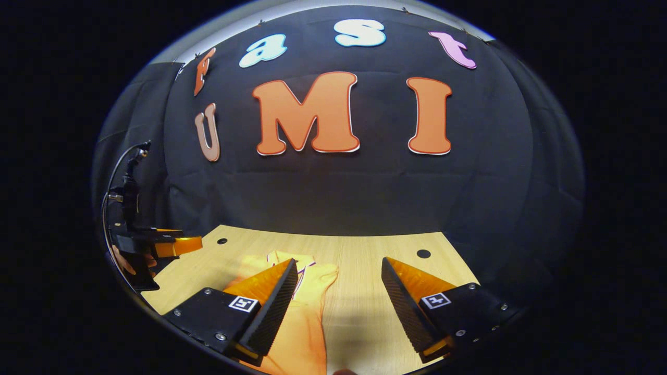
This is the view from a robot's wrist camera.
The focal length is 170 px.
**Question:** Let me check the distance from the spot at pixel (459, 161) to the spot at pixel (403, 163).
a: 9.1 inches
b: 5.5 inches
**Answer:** a: 9.1 inches

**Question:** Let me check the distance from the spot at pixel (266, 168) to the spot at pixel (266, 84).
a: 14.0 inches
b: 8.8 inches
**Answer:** a: 14.0 inches

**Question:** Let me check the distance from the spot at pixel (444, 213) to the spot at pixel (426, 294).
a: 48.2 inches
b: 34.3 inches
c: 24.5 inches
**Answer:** c: 24.5 inches

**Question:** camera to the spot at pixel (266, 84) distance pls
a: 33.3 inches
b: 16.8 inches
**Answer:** b: 16.8 inches

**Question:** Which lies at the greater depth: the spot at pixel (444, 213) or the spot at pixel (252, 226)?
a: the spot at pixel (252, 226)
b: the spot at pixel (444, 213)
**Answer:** a: the spot at pixel (252, 226)

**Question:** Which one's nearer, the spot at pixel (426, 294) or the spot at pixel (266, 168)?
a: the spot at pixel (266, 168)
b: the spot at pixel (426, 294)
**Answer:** b: the spot at pixel (426, 294)

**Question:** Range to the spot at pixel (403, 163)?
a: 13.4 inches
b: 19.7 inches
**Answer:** b: 19.7 inches

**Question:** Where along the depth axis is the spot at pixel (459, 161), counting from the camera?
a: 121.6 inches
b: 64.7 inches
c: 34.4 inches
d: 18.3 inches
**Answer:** d: 18.3 inches

